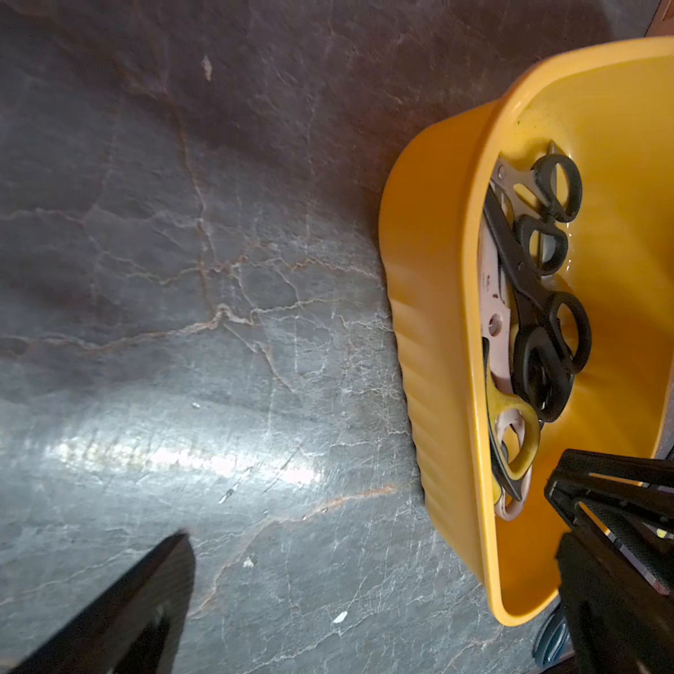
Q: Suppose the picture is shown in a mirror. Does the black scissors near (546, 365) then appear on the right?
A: no
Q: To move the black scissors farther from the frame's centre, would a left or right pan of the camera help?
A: left
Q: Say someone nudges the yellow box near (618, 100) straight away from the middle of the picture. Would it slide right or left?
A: right
